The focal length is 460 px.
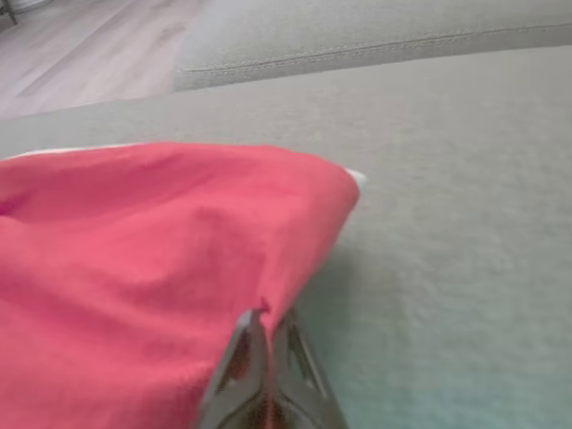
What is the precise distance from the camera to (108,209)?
0.159 meters

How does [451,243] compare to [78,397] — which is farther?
[451,243]

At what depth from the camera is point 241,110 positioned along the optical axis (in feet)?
0.930

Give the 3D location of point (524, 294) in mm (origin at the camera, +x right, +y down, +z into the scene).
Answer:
(73, 24, 140)

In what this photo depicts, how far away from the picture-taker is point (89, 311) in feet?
0.393

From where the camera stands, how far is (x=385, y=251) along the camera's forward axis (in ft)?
0.534

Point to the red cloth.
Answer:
(41,360)

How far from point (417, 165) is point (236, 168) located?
0.087 meters

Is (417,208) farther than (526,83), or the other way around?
(526,83)

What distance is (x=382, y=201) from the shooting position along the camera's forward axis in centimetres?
18.5

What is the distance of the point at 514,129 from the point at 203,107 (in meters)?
0.179

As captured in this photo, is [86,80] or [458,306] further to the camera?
[86,80]

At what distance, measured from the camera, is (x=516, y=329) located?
5.14 inches

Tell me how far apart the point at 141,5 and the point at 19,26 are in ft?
2.622

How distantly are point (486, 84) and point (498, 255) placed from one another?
0.141 m

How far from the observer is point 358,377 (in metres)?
0.125

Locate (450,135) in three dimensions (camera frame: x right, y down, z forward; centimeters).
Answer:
(7.4, -3.5, 21.9)

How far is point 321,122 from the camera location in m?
0.250
